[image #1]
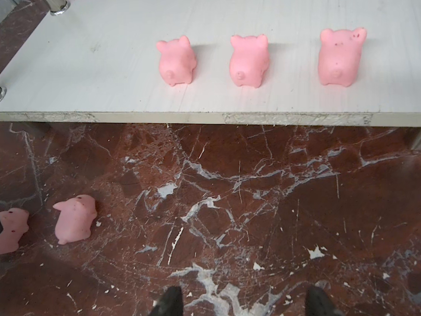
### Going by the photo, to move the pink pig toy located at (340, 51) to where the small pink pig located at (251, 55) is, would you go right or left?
left

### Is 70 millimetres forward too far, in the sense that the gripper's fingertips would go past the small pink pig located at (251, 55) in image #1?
No

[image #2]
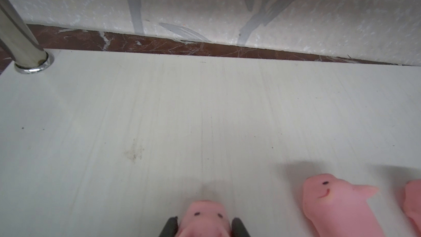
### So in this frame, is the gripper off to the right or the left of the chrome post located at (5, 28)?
right

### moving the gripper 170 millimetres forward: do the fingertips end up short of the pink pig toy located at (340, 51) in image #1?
No

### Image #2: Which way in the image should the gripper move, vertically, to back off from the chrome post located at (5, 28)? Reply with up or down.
down

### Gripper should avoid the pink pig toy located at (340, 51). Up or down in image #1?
down

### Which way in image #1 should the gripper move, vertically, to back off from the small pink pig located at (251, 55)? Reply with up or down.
down

